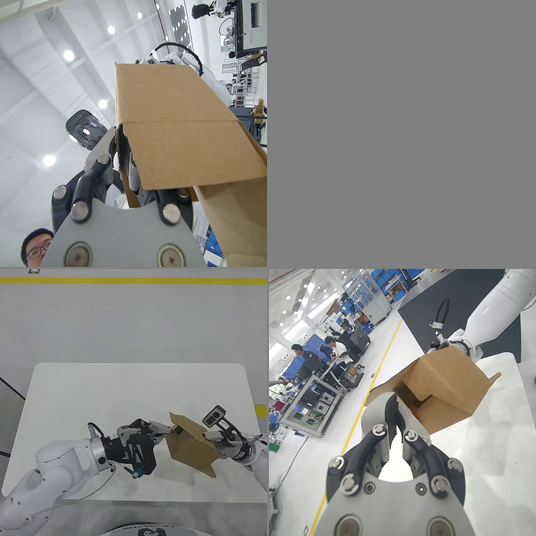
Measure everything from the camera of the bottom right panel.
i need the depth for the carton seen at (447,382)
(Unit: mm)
About 127mm

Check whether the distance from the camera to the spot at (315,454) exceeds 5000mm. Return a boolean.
False

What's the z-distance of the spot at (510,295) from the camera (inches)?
About 9.4in

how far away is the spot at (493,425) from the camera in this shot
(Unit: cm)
About 37.0cm

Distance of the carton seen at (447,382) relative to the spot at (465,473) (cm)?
About 34.4cm

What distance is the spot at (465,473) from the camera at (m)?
About 0.347m

